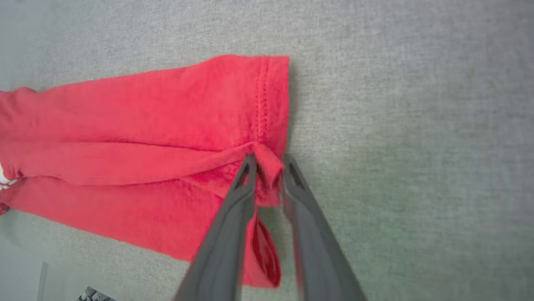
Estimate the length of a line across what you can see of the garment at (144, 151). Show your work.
Physical size ≈ 13.5 cm
Edge pixels: (144, 72), (144, 247)
Apparent size = 247 - 72 = 175 px
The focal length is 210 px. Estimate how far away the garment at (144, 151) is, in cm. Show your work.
Depth = focal length * physical size / apparent size = 210 * 13.5 / 175 = 16.2 cm
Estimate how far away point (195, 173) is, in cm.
13.1
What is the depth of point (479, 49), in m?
0.096
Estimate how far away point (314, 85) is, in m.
0.120
